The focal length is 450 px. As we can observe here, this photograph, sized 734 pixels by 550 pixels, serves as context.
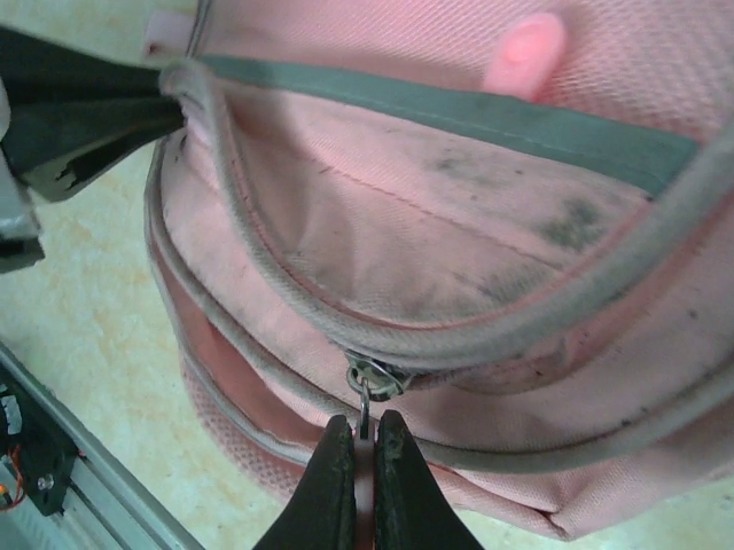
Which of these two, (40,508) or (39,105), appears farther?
(40,508)

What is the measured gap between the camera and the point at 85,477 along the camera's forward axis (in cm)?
36.7

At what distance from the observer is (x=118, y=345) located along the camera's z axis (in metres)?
0.35

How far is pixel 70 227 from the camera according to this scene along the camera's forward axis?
1.273ft

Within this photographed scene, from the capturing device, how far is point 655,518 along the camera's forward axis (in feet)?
0.55

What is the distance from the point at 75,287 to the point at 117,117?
273 mm

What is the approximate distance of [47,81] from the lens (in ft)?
0.53

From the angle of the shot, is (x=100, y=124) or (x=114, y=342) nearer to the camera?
(x=100, y=124)

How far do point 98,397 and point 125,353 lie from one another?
0.05 meters

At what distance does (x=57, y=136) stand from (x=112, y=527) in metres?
0.32

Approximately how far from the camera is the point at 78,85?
167 mm

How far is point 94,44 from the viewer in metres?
0.38

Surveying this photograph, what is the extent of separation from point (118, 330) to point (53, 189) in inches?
8.17

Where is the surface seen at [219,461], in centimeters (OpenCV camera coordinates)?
(-9.9, 12.4, 29.5)

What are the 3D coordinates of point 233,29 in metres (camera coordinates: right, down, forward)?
(-0.057, -0.104, 0.189)

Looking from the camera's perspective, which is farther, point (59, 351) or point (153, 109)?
point (59, 351)

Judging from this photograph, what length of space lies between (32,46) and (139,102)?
0.04m

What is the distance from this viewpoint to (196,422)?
0.31 meters

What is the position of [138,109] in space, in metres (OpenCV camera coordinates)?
(-0.090, -0.064, 0.173)

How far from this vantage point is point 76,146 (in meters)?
0.17
